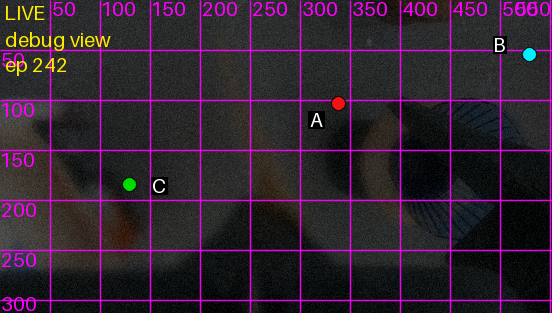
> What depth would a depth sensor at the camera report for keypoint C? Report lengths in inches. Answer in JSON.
{"result_in": 16.4}
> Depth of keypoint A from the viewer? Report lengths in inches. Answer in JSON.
{"result_in": 17.5}
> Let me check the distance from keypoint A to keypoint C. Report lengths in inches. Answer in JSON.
{"result_in": 10.0}
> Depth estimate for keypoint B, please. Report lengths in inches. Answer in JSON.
{"result_in": 18.7}
